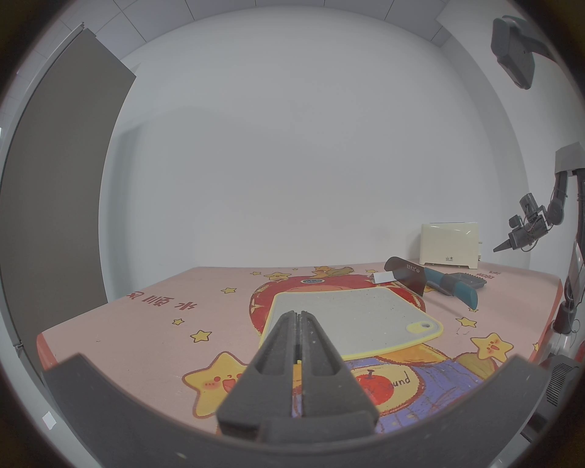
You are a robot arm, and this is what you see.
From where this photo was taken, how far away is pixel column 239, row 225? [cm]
58.8 cm
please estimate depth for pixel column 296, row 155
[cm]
58.9 cm
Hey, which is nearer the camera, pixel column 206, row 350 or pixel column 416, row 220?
Pixel column 206, row 350
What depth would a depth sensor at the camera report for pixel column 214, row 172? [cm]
57.8 cm
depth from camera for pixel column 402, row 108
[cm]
59.8 cm
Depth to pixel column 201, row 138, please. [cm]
57.0 cm
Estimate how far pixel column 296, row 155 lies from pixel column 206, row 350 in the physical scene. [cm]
64.0 cm
